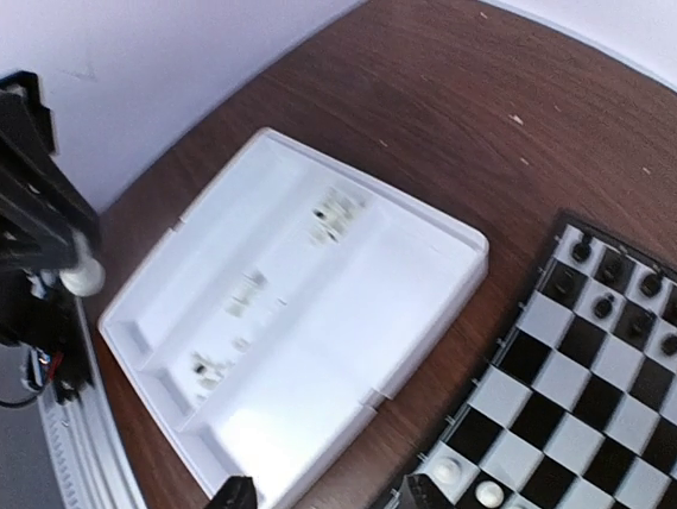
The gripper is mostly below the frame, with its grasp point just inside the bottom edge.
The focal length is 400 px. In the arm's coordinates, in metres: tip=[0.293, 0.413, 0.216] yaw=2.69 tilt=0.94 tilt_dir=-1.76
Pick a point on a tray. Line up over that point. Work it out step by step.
Tray: at (328, 354)
Going straight down, the gripper lands at: (425, 478)
Gap right in the image ≈ -0.070 m
Gap up in the image ≈ 0.104 m
Image right, in the arm's axes = (cos(yaw), sin(yaw)) = (cos(2.69), sin(2.69)) = (-0.900, 0.436)
Image up, in the arm's axes = (-sin(yaw), cos(yaw)) = (-0.436, -0.900)
Move = gap right × image right + gap up × image up = -0.070 × (-0.900, 0.436) + 0.104 × (-0.436, -0.900) = (0.018, -0.124) m
Goal = tip + move = (0.293, 0.413) + (0.018, -0.124) = (0.311, 0.289) m
Length of the move = √(0.018² + (-0.124)²) = 0.125 m
Already lined up (within 0.02 m)? 0.125 ≥ 0.02, so no
